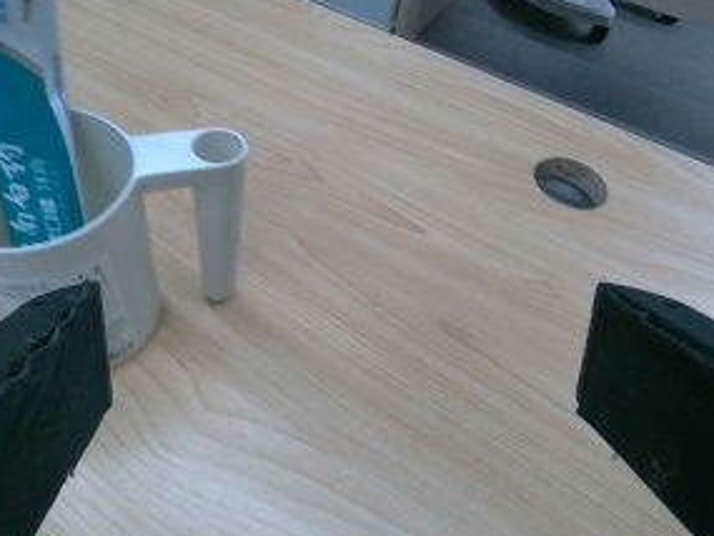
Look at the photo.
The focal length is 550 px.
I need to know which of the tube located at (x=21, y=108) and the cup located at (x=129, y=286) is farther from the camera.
The cup.
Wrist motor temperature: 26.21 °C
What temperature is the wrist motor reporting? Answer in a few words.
26.21 °C
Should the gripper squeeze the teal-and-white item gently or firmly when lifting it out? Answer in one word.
Gently
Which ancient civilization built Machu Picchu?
The Inca built Machu Picchu.
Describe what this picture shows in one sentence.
A white cup with a handle stands on a light wood-grain desk with a teal-and-white toothpaste tube in it, and two dark gripper fingers are at the edges of the view.
